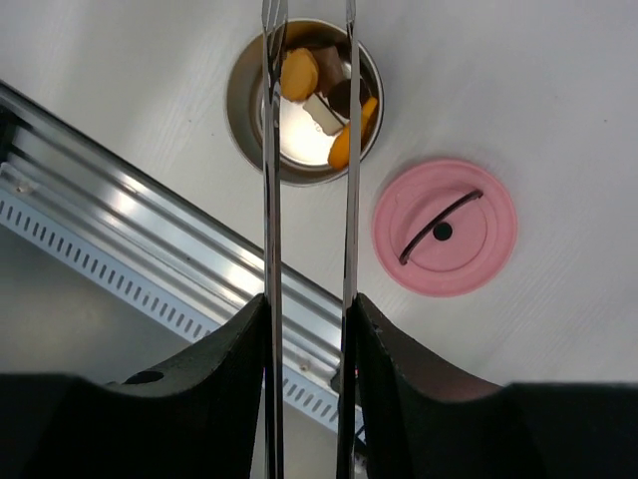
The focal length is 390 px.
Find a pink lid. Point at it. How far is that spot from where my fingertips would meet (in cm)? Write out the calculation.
Where the fingertips would meet: pixel (309, 296), depth ≈ 14.9 cm
Pink lid: pixel (469, 246), depth ≈ 34.0 cm
Forward = object depth - fingertip depth = 34.0 - 14.9 = 19.1 cm
Right of the fingertips ≈ 13.5 cm
Down from the fingertips ≈ -1.7 cm
Straight-line distance = √(forward² + right² + down²) = √(19.1² + 13.5² + (-1.7)²) = 23.5 cm
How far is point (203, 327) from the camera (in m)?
0.419
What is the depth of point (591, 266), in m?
0.343
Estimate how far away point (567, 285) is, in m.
0.350
